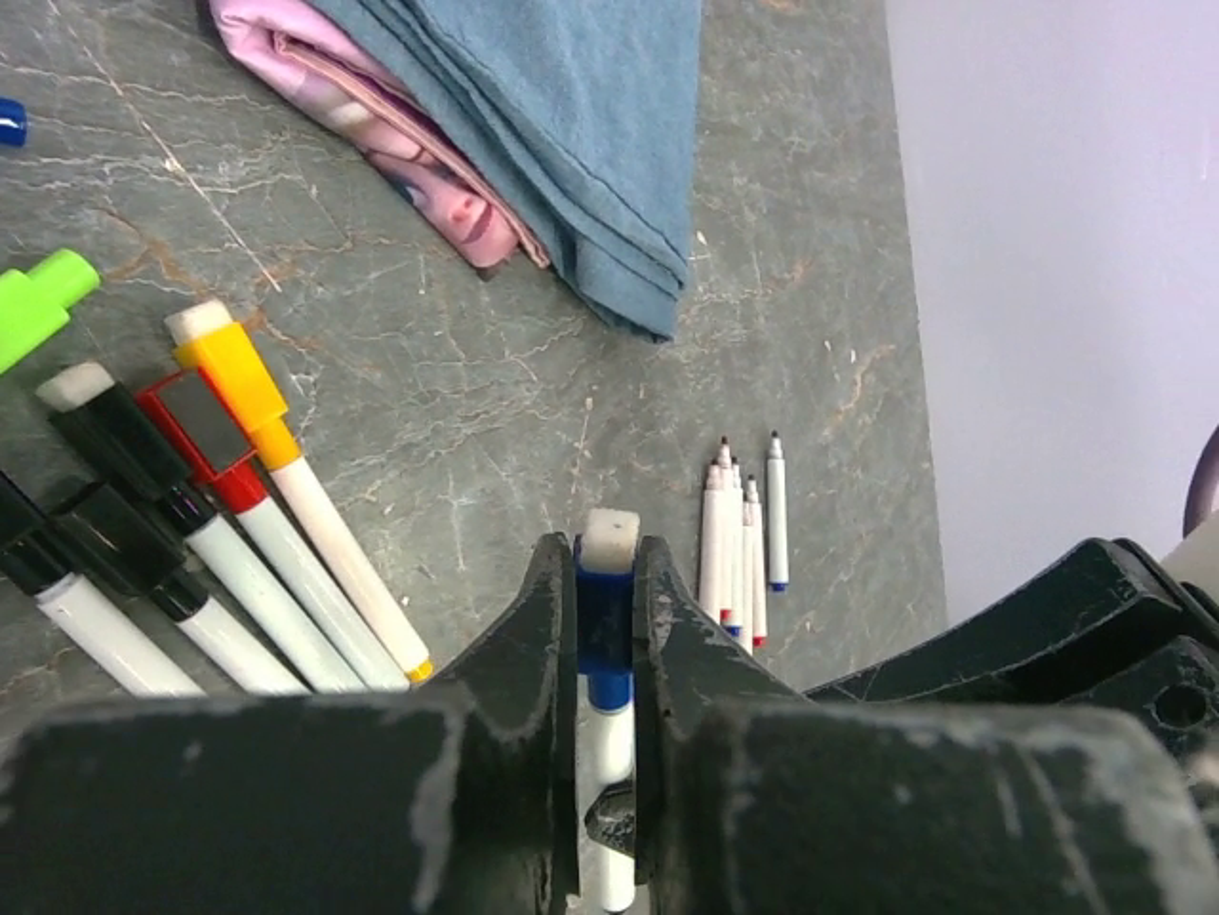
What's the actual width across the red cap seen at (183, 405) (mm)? About 13 mm
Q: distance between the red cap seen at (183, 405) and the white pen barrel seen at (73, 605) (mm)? About 45 mm
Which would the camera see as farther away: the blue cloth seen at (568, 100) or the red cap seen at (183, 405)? The blue cloth
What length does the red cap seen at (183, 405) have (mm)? About 34 mm
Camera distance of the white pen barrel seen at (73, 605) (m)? About 0.142 m
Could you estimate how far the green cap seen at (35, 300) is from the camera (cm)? About 14.1 cm
